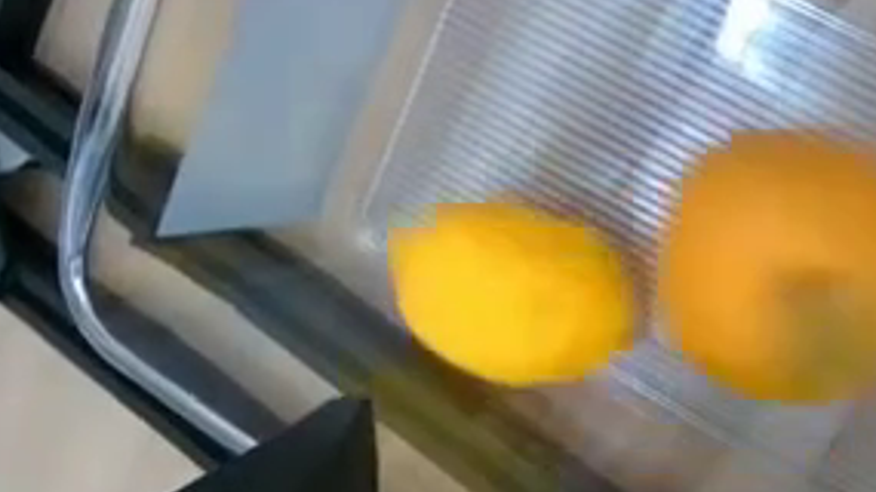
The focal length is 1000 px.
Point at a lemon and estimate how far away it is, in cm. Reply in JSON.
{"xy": [511, 290], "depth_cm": 25.4}
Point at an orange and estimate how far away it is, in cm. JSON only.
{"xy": [788, 265], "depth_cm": 21.3}
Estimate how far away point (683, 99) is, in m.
0.273
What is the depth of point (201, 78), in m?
0.322
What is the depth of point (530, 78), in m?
0.285
